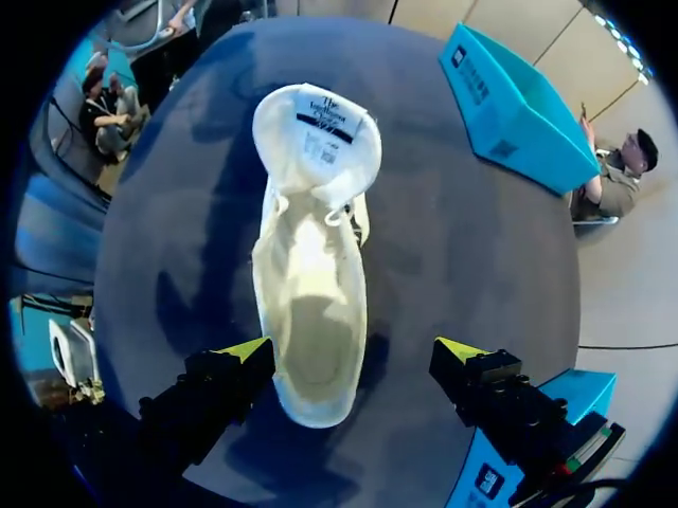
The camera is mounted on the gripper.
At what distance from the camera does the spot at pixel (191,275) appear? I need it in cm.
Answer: 21.6 cm
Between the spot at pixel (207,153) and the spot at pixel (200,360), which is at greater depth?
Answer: the spot at pixel (207,153)
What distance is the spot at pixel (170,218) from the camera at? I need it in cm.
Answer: 22.2 cm
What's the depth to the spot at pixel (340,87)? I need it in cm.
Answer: 30.0 cm
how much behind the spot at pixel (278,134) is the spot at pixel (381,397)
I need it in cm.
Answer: 11.0 cm
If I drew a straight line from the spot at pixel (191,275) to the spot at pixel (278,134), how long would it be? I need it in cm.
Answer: 20.5 cm
